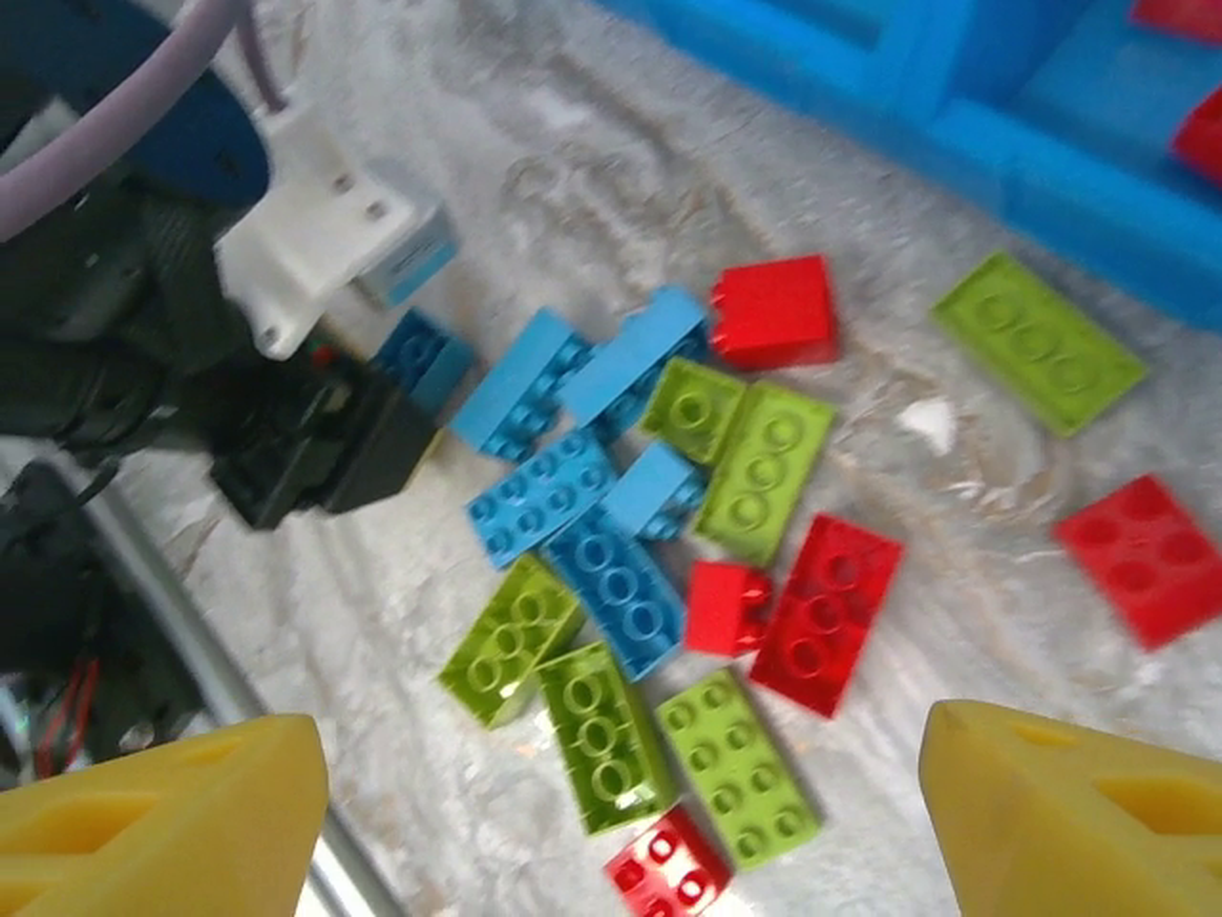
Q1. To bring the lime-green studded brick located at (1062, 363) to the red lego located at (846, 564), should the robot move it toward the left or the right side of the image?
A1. left

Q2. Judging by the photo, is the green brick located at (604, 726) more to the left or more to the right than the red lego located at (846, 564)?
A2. left

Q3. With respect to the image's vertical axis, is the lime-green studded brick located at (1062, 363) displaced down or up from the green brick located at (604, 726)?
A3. up

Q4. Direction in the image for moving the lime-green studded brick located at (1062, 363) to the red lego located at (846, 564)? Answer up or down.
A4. down

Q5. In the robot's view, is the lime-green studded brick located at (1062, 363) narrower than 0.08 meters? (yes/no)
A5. yes

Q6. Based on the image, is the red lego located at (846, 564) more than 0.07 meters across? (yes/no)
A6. no

